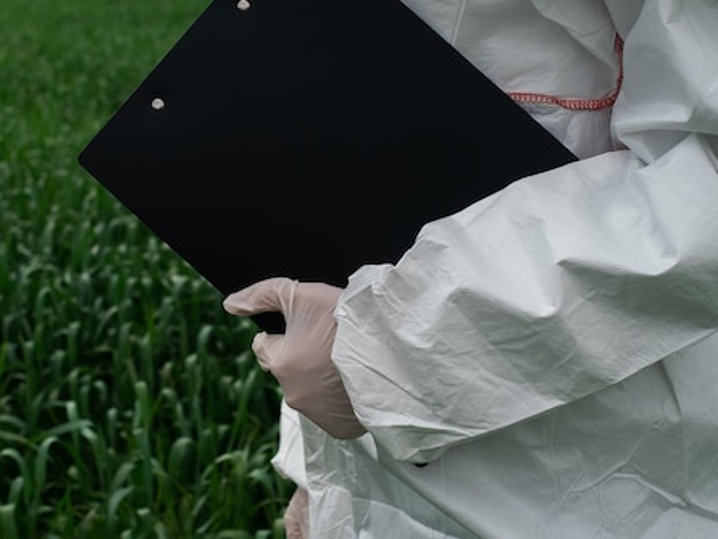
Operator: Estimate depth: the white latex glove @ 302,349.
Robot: 1.24m.
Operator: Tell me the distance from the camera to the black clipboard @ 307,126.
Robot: 1.24m.
